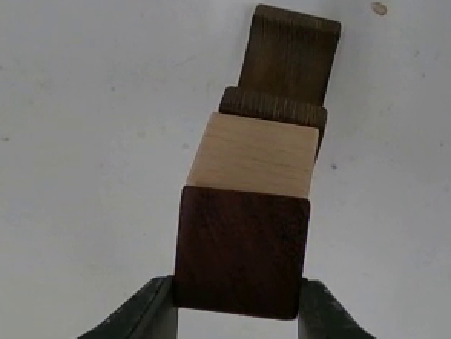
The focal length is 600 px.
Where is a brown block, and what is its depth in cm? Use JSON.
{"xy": [243, 240], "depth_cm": 14.0}
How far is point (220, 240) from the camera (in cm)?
14.0
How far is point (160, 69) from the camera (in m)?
0.228
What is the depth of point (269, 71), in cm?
19.6
